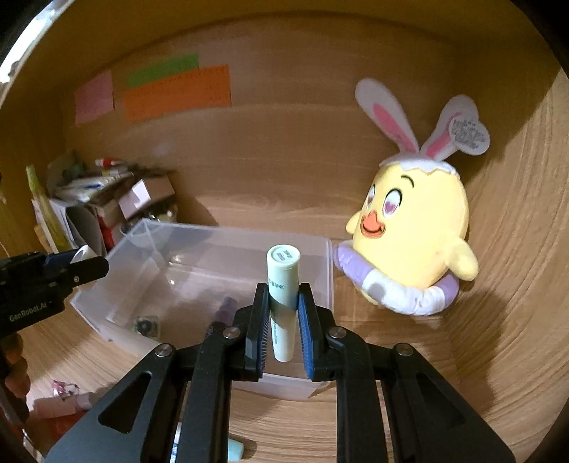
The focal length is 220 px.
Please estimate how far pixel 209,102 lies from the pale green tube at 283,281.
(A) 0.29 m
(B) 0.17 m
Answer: (A) 0.29 m
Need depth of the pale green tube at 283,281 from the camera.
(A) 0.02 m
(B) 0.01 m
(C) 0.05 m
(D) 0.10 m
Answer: (D) 0.10 m
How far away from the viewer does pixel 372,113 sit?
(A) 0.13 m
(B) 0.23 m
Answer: (B) 0.23 m
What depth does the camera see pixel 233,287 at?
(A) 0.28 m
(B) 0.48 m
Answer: (A) 0.28 m
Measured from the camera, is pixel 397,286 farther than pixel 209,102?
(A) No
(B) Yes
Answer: (A) No
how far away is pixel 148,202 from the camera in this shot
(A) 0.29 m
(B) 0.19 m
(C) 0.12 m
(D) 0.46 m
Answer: (A) 0.29 m
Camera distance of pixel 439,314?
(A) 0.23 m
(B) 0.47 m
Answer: (A) 0.23 m
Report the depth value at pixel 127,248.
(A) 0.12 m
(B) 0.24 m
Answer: (B) 0.24 m
